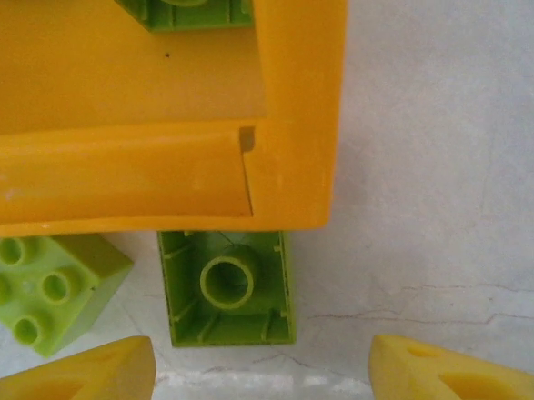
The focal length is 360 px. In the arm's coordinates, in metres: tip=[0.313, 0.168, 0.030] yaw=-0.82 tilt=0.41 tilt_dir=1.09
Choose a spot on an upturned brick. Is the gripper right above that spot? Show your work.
Upturned brick: at (229, 287)
Where the gripper would land: (260, 354)
Gap right in the image ≈ -0.010 m
Gap up in the image ≈ 0.016 m
Image right, in the arm's axes = (cos(yaw), sin(yaw)) = (cos(-0.82), sin(-0.82)) = (0.682, -0.731)
Image up, in the arm's axes = (-sin(yaw), cos(yaw)) = (0.731, 0.682)
Move = gap right × image right + gap up × image up = -0.010 × (0.682, -0.731) + 0.016 × (0.731, 0.682) = (0.005, 0.018) m
Goal = tip + move = (0.313, 0.168) + (0.005, 0.018) = (0.318, 0.186) m
Distance to move = √(0.005² + 0.018²) = 0.019 m
Lined up (within 0.02 m)? 0.019 < 0.02, so yes
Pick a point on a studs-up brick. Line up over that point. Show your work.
Studs-up brick: at (45, 291)
Where the gripper would land: (260, 354)
Gap right in the image ≈ -0.057 m
Gap up in the image ≈ 0.016 m
Image right, in the arm's axes = (cos(yaw), sin(yaw)) = (cos(-0.82), sin(-0.82)) = (0.682, -0.731)
Image up, in the arm's axes = (-sin(yaw), cos(yaw)) = (0.731, 0.682)
Move = gap right × image right + gap up × image up = -0.057 × (0.682, -0.731) + 0.016 × (0.731, 0.682) = (-0.027, 0.053) m
Goal = tip + move = (0.313, 0.168) + (-0.027, 0.053) = (0.286, 0.221) m
Distance to move = √((-0.027)² + 0.053²) = 0.059 m
Lined up already (within 0.02 m)? 0.059 ≥ 0.02, so no
